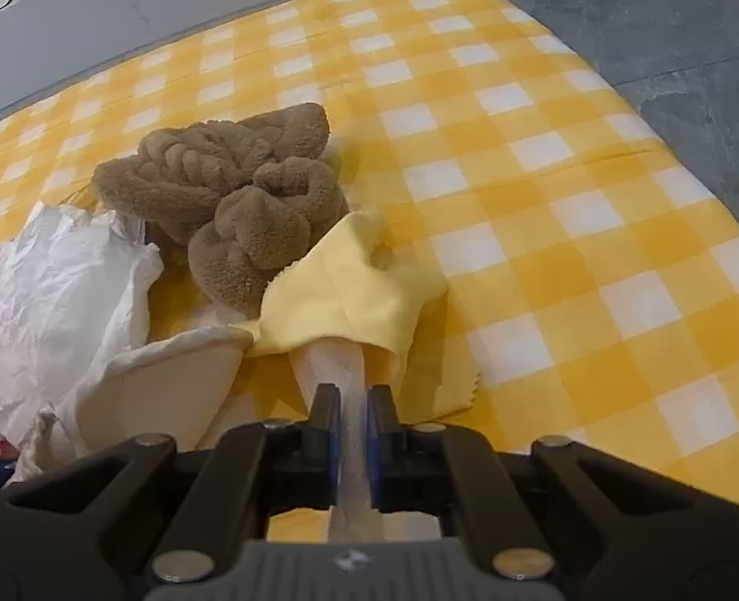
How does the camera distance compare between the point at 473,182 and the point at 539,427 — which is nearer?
the point at 539,427

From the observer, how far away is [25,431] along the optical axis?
21.0 cm

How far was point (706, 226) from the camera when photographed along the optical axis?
0.789 feet

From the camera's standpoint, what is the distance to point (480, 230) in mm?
267

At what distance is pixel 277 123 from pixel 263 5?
4.653ft

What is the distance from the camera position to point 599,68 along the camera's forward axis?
1.00 metres

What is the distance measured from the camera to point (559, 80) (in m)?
0.33

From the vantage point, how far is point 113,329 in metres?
0.23

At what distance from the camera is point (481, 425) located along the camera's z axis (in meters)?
0.21

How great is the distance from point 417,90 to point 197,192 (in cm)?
17.0

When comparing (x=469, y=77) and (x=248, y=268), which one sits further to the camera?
(x=469, y=77)

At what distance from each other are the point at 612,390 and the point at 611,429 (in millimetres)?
16

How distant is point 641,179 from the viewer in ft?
0.87

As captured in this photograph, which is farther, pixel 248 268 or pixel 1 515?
pixel 248 268

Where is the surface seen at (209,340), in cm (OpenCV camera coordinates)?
(-5.3, 1.4, 18.9)

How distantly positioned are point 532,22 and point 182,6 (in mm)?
1379

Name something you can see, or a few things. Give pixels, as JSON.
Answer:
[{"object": "yellow cloth", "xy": [349, 297]}, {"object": "sheer beige cloth", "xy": [338, 359]}]

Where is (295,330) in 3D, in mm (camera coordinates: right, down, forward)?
(-23, 9, 179)
